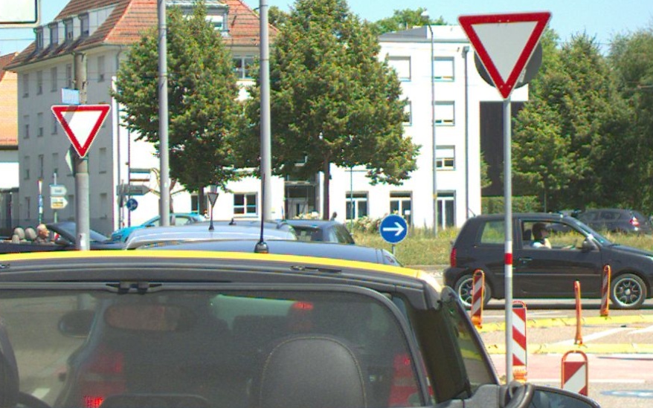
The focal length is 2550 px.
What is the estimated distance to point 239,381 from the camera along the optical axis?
4.64 m

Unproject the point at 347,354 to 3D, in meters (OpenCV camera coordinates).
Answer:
(0.04, 0.27, 4.64)

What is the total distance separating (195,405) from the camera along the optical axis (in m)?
4.64

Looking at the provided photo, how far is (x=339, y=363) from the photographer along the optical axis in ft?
15.2

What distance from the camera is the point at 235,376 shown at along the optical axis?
4641 millimetres

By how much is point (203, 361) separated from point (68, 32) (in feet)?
69.1

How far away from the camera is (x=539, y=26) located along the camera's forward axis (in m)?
21.5

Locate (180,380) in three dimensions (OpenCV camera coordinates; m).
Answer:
(-0.27, 0.32, 4.62)

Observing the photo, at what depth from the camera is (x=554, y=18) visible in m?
21.5

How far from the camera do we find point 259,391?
4.63 metres

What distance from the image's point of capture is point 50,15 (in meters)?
25.6

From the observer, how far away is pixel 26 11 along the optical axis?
2553 centimetres

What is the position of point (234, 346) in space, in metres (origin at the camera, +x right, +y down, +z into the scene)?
(-0.17, 0.26, 4.63)
